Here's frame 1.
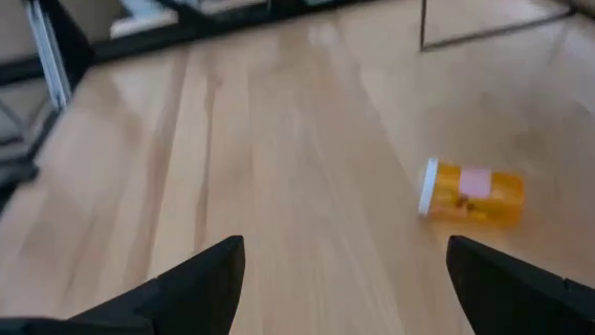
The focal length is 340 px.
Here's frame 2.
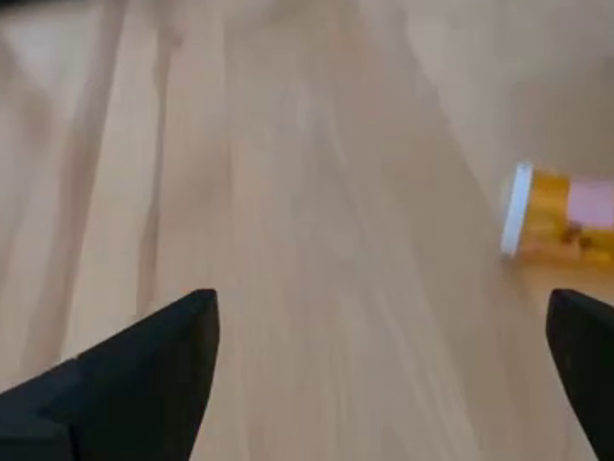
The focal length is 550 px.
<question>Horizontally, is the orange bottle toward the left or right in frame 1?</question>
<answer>right</answer>
